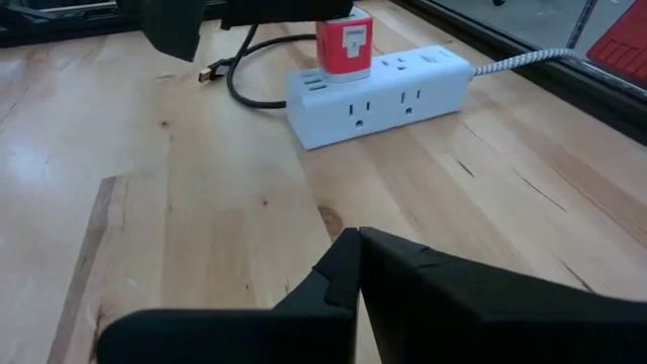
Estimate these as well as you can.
The up/down offset of the red charger at (344, 46) from the tool axis, in the end effector's frame, is 0.06 m up.
Only counting the approach direction, the red charger at (344, 46) is forward of the fingertip plane by 0.12 m.
